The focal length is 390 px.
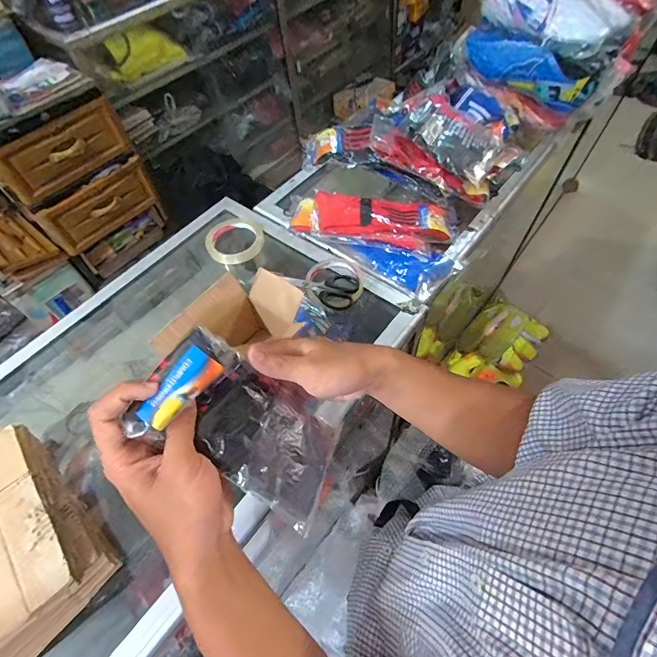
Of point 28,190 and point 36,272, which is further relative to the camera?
point 36,272

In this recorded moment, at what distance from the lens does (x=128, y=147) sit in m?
1.449

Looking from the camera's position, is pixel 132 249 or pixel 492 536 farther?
pixel 132 249

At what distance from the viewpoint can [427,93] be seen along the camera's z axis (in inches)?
29.43

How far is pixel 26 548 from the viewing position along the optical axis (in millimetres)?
378

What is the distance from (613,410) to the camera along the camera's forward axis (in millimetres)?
298

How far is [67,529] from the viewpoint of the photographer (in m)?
0.404

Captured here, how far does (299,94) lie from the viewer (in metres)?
2.225

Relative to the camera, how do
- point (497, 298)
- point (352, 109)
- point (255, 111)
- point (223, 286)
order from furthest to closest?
point (352, 109), point (255, 111), point (497, 298), point (223, 286)

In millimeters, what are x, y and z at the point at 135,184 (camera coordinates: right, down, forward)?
(-763, -570, 1534)

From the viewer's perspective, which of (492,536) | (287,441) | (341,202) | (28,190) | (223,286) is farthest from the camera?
(28,190)

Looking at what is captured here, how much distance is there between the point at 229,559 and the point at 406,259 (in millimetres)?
489

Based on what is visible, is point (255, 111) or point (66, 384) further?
point (255, 111)

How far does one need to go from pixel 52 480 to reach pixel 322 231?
0.499 m

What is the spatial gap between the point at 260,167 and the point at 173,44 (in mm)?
677

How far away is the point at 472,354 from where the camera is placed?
4.378 ft

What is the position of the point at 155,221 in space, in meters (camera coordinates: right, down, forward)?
(-0.793, -0.489, 1.775)

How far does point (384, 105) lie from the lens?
0.830 m

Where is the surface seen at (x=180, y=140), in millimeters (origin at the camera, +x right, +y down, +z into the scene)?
(-649, -824, 1703)

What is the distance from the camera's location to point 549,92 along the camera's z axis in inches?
31.02

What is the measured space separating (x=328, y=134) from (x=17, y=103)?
1206 millimetres

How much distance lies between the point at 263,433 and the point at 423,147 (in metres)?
0.578

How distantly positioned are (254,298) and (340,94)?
2.527 metres
